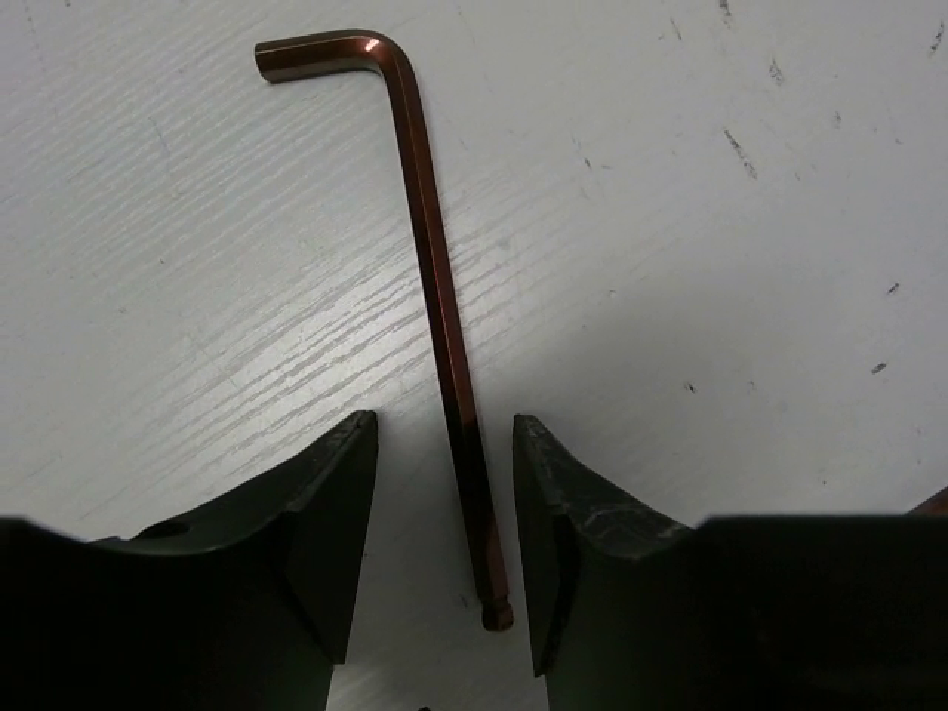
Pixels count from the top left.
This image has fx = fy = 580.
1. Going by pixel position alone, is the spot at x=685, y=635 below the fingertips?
yes
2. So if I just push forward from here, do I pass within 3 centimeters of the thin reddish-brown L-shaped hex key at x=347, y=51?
no
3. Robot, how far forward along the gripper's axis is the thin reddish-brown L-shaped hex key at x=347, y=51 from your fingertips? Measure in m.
0.077
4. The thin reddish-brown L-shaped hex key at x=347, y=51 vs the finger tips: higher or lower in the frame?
higher
